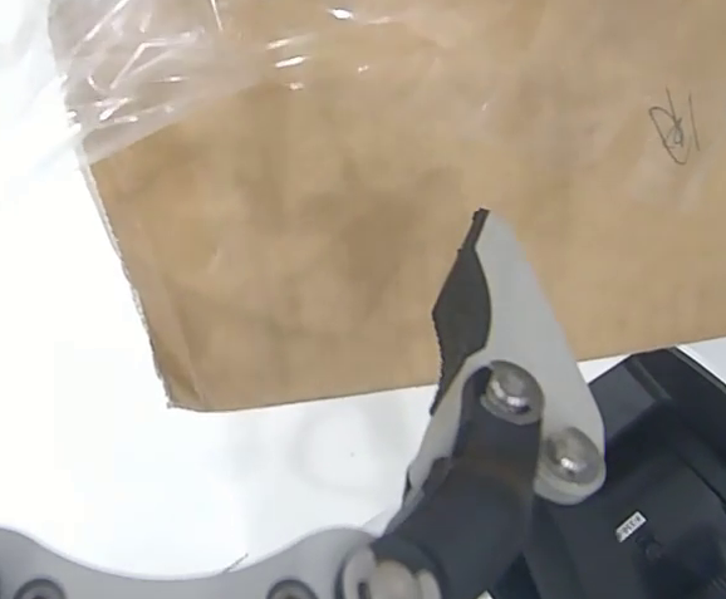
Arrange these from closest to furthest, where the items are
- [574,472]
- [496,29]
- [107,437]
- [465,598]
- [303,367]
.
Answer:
[465,598], [574,472], [496,29], [303,367], [107,437]

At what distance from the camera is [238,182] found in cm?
15.8

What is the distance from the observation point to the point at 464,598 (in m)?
0.075

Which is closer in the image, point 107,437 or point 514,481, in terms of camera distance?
point 514,481

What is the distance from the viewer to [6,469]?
33.8cm

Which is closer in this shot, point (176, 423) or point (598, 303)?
point (598, 303)

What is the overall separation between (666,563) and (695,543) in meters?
0.036

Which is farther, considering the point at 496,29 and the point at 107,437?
the point at 107,437

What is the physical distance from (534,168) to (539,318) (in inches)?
3.08

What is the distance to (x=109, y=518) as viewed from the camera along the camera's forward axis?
34.8 centimetres

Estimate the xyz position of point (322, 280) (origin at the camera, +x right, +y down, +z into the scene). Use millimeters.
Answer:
(-11, -5, 174)

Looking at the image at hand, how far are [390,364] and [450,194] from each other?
52 mm

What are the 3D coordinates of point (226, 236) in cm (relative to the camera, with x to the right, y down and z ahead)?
(-3.6, -1.6, 16.3)

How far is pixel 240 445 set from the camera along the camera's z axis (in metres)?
0.349

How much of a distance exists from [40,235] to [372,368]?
0.760ft

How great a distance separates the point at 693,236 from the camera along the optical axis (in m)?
0.192

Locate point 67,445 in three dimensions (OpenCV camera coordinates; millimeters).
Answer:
(-169, 90, 339)

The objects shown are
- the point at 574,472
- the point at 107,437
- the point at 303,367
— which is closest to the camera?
the point at 574,472

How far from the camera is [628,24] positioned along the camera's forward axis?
0.545 ft

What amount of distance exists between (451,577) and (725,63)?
15.8 centimetres

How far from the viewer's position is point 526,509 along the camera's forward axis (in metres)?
0.085

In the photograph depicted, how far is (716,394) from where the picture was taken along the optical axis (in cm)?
76.2

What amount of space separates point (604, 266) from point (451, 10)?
8.3 cm
